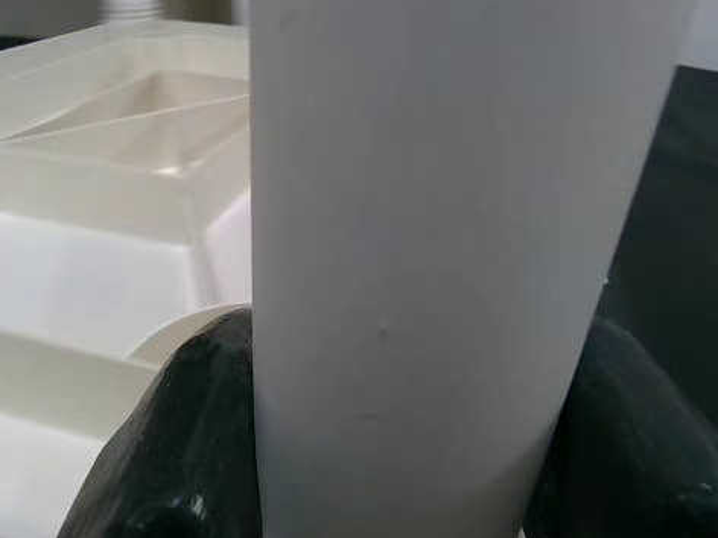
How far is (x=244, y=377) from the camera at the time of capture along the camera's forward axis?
6.9 cm

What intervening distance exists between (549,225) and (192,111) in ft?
0.920

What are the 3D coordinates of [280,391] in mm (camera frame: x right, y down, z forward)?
(-8, 13, 65)

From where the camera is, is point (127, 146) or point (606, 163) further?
point (127, 146)

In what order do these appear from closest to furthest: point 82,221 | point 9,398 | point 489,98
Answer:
1. point 489,98
2. point 9,398
3. point 82,221

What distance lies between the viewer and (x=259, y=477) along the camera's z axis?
0.070 m

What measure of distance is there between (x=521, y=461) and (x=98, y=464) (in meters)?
0.044

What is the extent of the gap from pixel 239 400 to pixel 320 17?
40mm

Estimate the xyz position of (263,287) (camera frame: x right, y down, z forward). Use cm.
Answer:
(-1.0, 0.2, 6.3)

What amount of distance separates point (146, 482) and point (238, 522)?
0.013m

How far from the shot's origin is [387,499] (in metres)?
0.065

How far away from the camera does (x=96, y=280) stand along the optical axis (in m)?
0.226

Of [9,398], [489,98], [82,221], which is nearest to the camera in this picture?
[489,98]

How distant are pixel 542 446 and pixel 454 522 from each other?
0.49 inches

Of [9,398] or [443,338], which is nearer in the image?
[443,338]

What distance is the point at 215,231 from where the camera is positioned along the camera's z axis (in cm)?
25.1

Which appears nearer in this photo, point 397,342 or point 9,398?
point 397,342

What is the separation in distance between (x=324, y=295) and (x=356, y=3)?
2.6 cm

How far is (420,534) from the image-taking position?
6.7 cm

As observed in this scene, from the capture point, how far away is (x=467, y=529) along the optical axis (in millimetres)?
68

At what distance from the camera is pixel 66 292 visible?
0.717ft

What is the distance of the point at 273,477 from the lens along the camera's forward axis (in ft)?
0.227

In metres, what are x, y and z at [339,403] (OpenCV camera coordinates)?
(-0.002, 0.013, 0.061)
